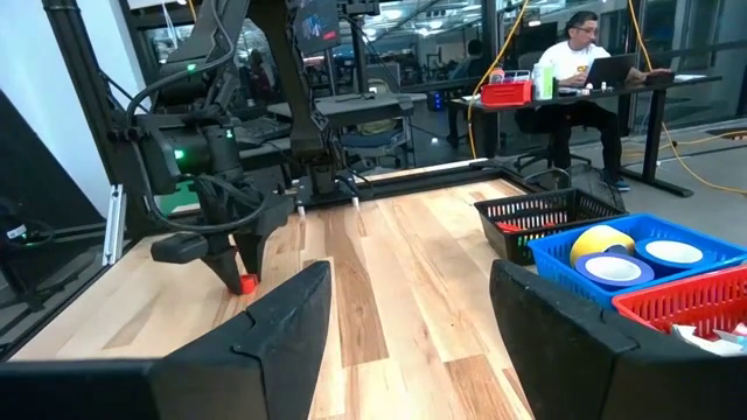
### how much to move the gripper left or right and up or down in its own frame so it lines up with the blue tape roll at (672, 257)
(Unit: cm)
The sideways and vertical offset from the gripper's axis to the blue tape roll at (672, 257) is 25.9 cm to the right and 10.5 cm down.

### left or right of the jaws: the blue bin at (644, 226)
That's right.

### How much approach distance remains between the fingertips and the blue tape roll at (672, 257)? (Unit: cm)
21.3 cm along the approach axis.

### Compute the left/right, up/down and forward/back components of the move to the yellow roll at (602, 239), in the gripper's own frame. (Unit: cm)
Measured from the fingertips in gripper coordinates, the yellow roll at (602, 239) lies 21.4 cm to the right, 10.4 cm down and 25.0 cm forward.

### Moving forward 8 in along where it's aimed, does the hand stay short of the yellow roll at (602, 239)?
Yes

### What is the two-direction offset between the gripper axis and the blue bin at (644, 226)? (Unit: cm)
To center the blue bin at (644, 226) on the tool axis, the gripper moves 28.3 cm to the right and 10.6 cm down.

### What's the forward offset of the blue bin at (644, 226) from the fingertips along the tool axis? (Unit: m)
Still 0.289 m.

